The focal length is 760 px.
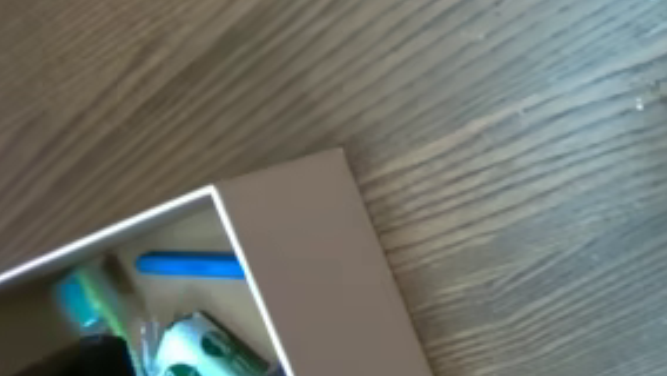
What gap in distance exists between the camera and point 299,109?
405 mm

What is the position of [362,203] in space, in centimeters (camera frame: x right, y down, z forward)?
(1.6, 0.7, 39.6)

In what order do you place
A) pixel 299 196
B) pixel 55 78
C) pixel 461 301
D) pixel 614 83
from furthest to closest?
1. pixel 55 78
2. pixel 461 301
3. pixel 299 196
4. pixel 614 83

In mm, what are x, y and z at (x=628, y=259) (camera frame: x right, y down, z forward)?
(135, 34, 338)

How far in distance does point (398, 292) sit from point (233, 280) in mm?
97

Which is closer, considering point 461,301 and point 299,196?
point 299,196

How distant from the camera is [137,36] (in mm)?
445

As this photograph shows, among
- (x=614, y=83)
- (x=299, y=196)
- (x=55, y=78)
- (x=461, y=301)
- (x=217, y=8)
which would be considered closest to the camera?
(x=614, y=83)

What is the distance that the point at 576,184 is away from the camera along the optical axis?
0.34 meters

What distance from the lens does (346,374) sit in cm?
33.7

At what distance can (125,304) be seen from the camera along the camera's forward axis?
482mm

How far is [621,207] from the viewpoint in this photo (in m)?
0.33

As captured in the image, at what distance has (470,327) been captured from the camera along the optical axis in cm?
38.2

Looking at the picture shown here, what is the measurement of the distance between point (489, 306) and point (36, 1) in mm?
315

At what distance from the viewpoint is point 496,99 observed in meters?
0.35

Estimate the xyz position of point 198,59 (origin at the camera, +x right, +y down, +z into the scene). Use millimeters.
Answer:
(-71, -70, 429)

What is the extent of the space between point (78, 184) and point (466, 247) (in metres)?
0.24

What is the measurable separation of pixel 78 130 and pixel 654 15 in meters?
0.33

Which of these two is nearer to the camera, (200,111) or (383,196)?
(383,196)

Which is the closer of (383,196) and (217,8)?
(383,196)

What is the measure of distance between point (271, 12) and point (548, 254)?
0.19m

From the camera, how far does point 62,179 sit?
0.49 meters

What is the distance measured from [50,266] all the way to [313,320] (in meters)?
0.15
